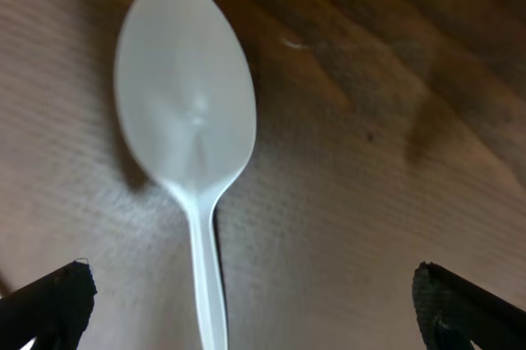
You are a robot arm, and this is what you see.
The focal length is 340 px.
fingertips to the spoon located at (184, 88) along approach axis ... 2.9 centimeters
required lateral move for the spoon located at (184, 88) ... left
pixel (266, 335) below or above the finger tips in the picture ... below
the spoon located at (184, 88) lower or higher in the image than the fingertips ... higher
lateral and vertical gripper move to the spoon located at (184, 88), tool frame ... 1.8 centimeters to the left / 4.7 centimeters up
